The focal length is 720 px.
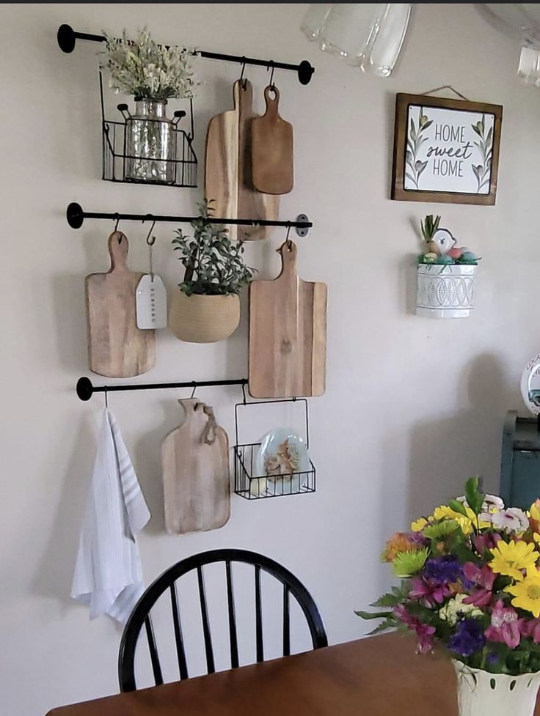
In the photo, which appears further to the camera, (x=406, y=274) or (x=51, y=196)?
(x=406, y=274)

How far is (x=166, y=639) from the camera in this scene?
6.77 feet

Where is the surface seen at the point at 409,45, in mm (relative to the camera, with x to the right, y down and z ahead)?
(425, -954, 2189)

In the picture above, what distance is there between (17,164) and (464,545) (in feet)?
4.58

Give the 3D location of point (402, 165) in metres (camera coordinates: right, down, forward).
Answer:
(0.40, -0.59, 2.20)

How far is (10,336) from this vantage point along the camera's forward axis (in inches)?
71.9

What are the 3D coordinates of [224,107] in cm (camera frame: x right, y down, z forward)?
(-13, -69, 197)

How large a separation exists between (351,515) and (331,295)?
708 mm

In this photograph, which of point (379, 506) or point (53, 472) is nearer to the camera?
point (53, 472)

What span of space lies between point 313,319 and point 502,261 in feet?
2.50

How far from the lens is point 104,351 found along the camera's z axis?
73.4 inches

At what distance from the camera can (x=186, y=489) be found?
6.55 ft

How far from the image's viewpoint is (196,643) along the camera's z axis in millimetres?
2100

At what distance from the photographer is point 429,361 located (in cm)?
236

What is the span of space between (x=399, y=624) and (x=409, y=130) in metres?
1.60

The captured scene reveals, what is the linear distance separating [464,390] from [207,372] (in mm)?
925

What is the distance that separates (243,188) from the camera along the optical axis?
6.52 ft

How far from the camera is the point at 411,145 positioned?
2.20m

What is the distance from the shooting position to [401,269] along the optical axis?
227 cm

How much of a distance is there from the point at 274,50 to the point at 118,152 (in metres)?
0.54

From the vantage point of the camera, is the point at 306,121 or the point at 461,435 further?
the point at 461,435
